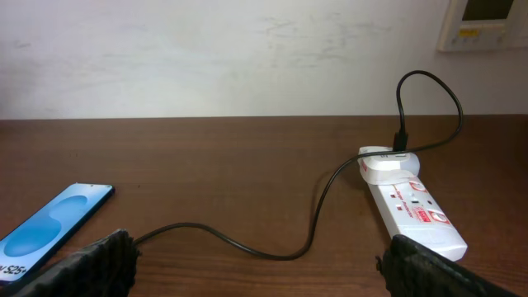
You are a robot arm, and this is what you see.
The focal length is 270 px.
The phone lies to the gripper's left.
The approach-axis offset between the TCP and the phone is 0.156 m.
